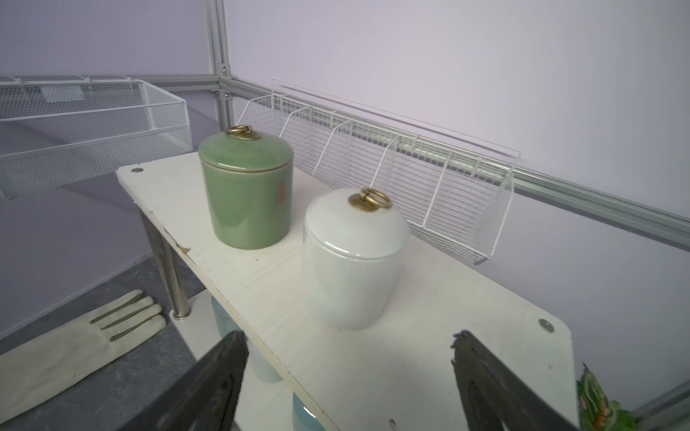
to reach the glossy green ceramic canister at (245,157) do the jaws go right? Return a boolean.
False

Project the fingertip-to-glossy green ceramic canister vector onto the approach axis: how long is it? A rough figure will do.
Approx. 13 cm.

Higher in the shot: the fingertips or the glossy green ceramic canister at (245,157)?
The glossy green ceramic canister at (245,157).

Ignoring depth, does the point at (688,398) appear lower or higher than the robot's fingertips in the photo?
Lower.

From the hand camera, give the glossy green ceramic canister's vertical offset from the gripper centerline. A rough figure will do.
Up 4 cm.

